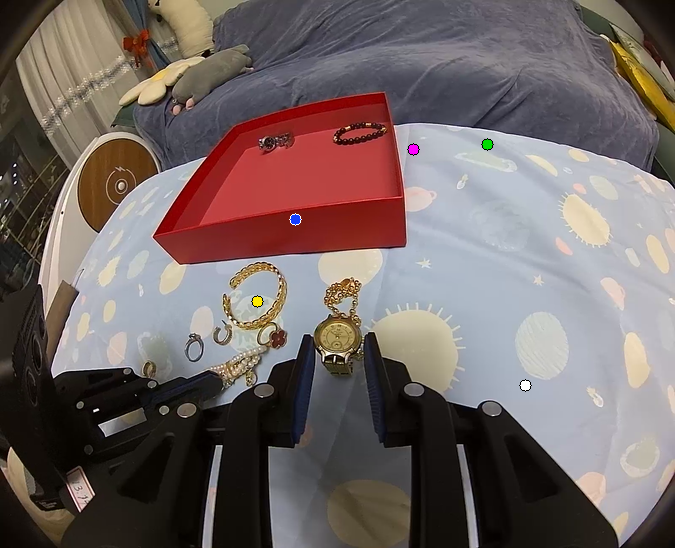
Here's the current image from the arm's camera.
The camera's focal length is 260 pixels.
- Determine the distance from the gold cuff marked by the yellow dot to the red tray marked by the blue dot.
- 0.074 m
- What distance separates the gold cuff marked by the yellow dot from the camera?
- 0.203 m
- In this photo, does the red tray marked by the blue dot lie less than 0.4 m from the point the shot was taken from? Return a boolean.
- true
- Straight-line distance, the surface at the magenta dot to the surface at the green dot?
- 0.097 m
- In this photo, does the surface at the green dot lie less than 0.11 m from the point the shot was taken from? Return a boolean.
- false
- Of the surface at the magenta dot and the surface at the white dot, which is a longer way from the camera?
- the surface at the magenta dot
